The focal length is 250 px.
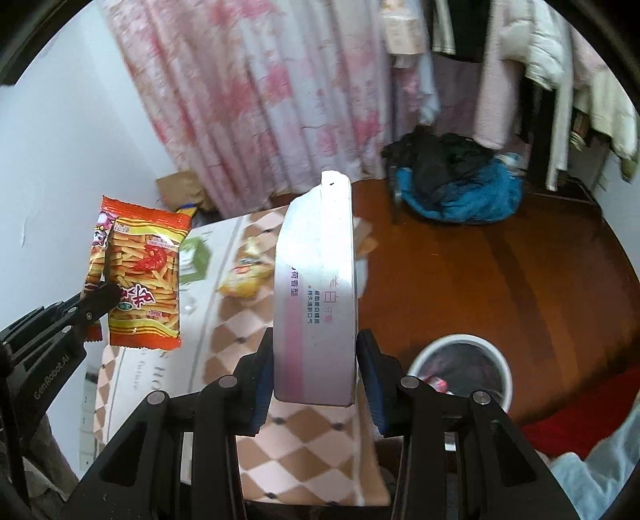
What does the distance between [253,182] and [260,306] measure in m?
0.876

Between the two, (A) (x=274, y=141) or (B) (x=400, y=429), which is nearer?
(B) (x=400, y=429)

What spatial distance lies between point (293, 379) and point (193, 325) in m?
0.394

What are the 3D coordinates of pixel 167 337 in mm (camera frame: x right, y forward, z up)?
(-117, 161, -51)

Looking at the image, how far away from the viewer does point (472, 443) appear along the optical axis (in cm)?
4.8

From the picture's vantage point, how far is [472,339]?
449 mm

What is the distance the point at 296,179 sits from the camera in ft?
4.004

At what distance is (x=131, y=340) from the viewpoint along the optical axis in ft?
0.491

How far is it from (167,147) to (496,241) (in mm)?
1656

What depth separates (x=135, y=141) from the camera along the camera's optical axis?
35.08 inches

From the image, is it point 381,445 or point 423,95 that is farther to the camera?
point 423,95

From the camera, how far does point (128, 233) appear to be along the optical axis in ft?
0.461

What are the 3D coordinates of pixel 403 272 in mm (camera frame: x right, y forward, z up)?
(325, 905, -4)

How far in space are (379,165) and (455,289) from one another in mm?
752

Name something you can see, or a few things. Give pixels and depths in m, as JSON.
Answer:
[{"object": "yellow bag", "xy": [248, 272], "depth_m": 0.405}, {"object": "white-and-pink box", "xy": [315, 288], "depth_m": 0.101}]

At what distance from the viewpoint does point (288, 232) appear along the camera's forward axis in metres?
0.107

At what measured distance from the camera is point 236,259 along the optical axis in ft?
1.604

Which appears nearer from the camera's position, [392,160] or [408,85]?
[408,85]
